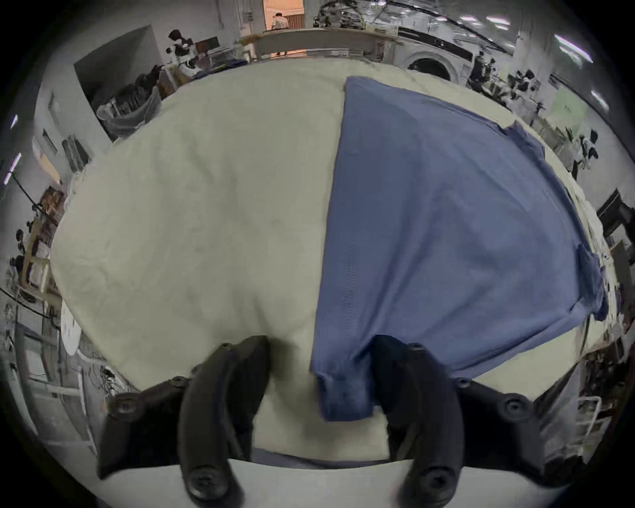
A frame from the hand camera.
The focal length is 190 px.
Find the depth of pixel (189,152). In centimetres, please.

18.0 cm.

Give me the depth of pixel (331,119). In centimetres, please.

19.7 cm.

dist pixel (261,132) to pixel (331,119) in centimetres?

8.9 cm.

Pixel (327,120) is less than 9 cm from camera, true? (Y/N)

N.

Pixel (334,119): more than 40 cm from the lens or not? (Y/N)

N.

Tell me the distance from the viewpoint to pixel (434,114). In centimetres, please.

22.1 cm.

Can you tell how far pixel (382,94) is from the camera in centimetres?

23.5 cm.

